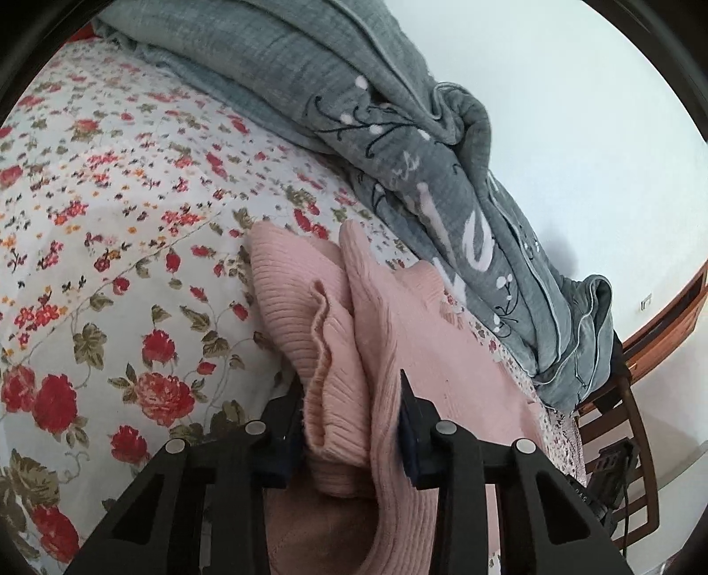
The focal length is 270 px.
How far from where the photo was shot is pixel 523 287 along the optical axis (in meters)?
0.41

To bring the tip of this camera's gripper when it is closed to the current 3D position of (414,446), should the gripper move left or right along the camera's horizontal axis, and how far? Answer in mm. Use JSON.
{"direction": "right", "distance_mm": 20}

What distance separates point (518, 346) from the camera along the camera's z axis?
48.8cm

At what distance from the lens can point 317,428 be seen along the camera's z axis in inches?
3.31

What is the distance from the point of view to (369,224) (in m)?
0.31

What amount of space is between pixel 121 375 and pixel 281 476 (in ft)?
0.21

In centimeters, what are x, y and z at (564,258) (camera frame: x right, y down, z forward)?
(75.5, -17.4, 72.8)

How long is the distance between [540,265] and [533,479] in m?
0.52

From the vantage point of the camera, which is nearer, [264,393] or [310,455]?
[310,455]

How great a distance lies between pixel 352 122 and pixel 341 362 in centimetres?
27.9

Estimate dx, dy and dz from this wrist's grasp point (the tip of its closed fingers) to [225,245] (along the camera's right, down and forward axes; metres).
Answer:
(-0.068, -0.069, 0.005)

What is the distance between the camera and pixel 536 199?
24.23 inches

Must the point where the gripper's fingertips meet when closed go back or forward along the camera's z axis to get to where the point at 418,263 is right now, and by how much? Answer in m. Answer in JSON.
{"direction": "forward", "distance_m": 0.164}

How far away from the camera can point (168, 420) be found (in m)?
0.07

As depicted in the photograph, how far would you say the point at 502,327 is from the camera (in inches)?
17.78

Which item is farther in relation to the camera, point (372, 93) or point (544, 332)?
point (544, 332)

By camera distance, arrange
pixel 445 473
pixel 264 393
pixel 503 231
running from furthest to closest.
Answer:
pixel 503 231, pixel 264 393, pixel 445 473

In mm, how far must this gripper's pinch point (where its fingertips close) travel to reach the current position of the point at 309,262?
61

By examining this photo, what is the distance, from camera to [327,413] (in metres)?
0.09

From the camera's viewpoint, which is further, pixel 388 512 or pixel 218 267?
pixel 218 267

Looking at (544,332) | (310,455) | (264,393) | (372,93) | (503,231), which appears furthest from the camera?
(544,332)

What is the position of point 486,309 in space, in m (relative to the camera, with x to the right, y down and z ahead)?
(0.235, 0.003, 0.428)

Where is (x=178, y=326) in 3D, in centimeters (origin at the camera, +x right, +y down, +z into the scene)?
(-6.8, 0.8, 9.2)

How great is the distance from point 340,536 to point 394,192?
352 mm

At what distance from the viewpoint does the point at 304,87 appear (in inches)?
8.82
